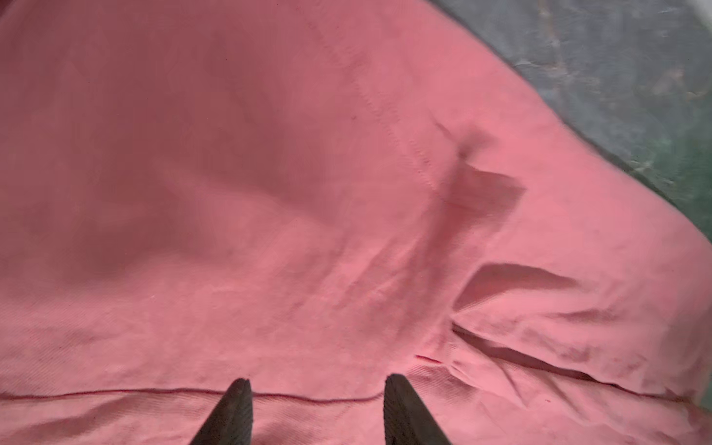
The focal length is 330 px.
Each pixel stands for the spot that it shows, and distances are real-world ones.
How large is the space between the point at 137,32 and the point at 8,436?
13.9cm

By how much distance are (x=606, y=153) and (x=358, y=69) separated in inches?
7.80

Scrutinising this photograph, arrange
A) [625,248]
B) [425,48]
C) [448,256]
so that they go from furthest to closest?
[625,248], [448,256], [425,48]

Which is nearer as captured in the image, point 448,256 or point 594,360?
point 448,256

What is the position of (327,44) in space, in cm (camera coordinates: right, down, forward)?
(-1.2, -6.9, 13.4)

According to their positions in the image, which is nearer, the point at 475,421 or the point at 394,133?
the point at 394,133

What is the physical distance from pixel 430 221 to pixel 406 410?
0.103 m

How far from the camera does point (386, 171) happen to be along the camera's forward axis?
155 millimetres

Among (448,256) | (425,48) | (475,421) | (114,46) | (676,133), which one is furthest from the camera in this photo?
(676,133)

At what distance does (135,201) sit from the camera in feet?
0.359

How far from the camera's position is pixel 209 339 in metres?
0.129

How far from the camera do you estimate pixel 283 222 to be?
13.6 centimetres

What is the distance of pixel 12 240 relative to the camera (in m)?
0.094

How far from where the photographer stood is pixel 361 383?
0.548 feet

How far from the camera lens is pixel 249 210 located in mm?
129

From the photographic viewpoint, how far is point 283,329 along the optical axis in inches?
5.63

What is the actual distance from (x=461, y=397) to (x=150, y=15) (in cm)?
23.5

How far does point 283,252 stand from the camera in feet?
0.452

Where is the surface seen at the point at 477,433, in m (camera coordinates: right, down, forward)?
(0.076, 0.126, 0.222)

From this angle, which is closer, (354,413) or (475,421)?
(354,413)

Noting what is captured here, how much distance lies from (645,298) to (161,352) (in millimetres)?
338

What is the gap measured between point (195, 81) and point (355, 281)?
0.103 meters

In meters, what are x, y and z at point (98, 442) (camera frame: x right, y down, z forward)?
(-0.098, 0.079, 0.116)
